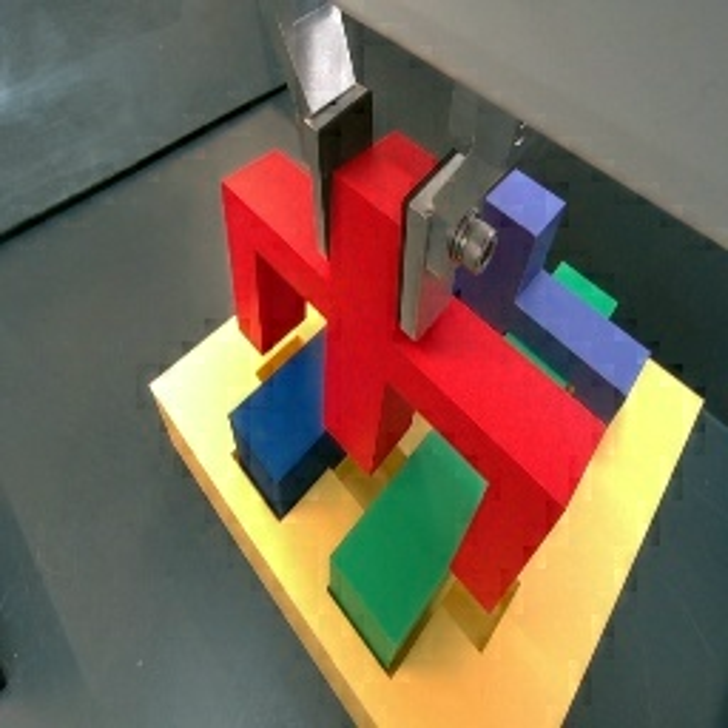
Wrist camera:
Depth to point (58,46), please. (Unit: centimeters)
39.5
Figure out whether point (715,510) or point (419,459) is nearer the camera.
point (419,459)
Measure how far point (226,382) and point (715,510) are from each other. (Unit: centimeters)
31.8
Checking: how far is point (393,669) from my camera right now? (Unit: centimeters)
19.2
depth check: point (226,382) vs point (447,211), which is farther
point (226,382)
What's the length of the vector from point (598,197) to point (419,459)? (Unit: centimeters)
24.4
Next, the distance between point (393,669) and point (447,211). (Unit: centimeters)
15.4
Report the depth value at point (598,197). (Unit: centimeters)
34.0
